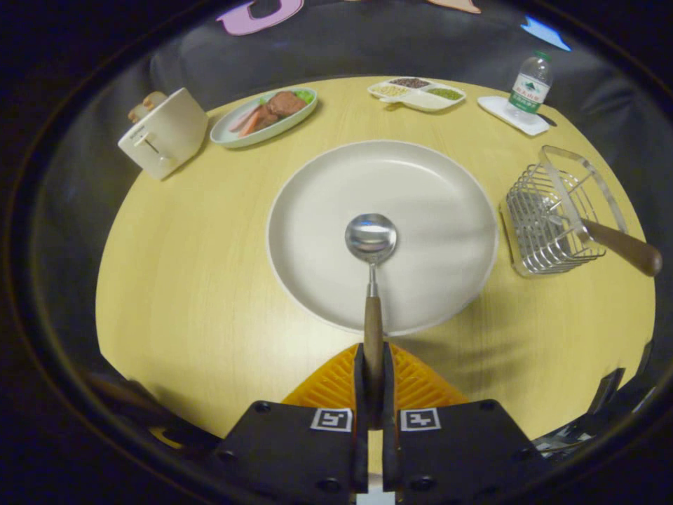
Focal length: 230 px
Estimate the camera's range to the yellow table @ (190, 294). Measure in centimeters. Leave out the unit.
24.1
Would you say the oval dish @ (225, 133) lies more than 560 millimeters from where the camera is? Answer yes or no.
no
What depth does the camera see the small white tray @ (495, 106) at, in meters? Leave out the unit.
0.291
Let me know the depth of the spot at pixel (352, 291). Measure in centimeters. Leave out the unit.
19.2
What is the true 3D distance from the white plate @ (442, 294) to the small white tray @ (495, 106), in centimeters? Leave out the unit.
46.8
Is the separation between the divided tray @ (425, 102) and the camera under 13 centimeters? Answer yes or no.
no
